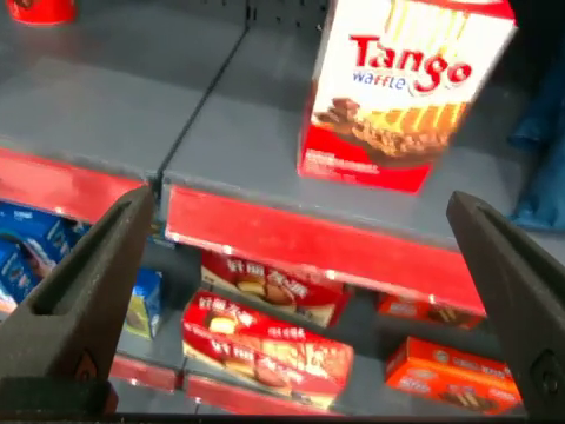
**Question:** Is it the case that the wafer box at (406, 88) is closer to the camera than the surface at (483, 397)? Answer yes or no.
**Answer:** Yes

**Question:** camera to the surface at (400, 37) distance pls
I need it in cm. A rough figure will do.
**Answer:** 23 cm

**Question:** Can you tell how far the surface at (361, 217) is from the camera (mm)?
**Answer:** 295 mm

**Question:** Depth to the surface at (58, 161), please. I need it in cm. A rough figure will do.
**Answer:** 30 cm

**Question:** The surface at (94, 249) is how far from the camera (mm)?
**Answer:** 93 mm

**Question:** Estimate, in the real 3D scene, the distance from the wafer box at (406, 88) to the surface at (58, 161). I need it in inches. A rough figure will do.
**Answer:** 10 in

